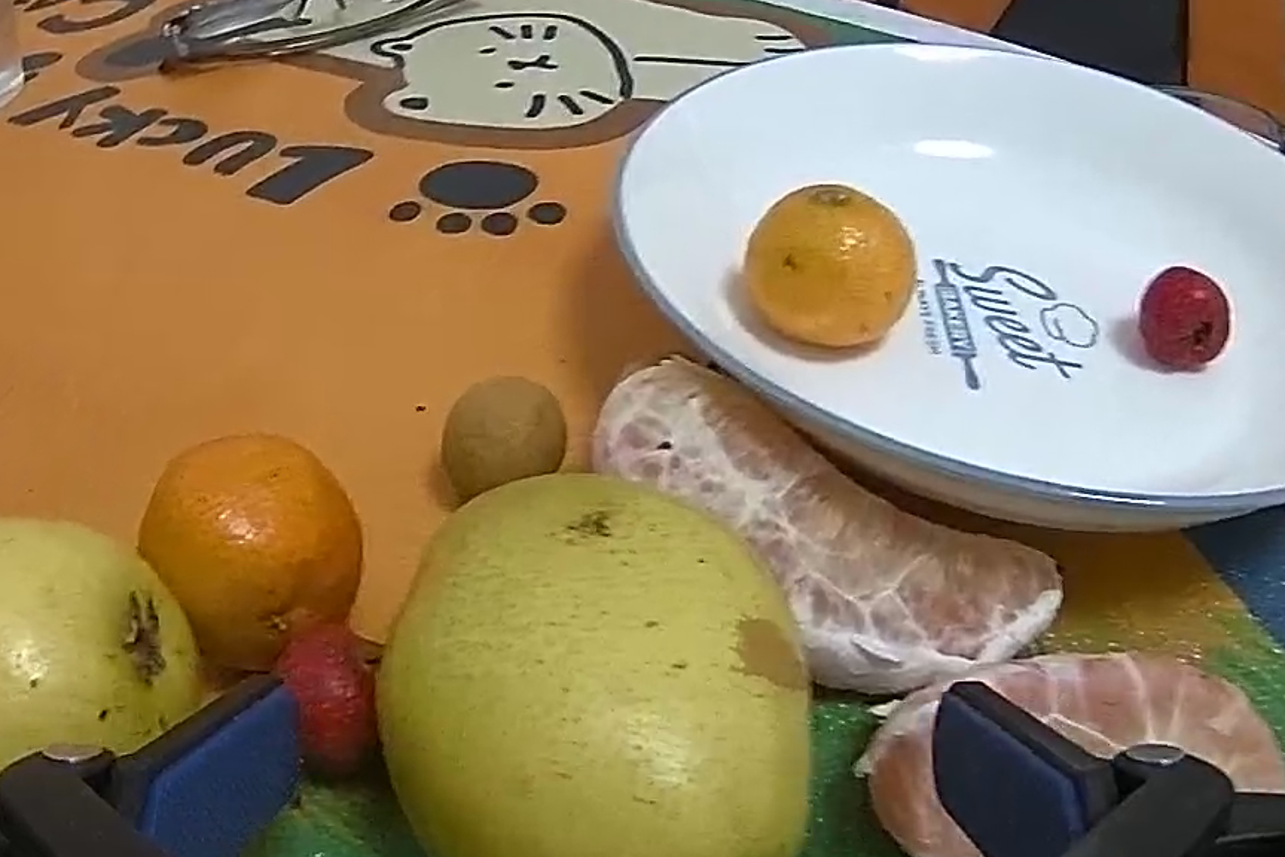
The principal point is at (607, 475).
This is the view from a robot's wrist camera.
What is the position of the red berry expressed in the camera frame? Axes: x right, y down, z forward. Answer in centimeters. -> (14.1, -2.6, 24.7)
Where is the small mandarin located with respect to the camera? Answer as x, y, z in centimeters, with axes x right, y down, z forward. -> (4.9, -3.6, 24.4)
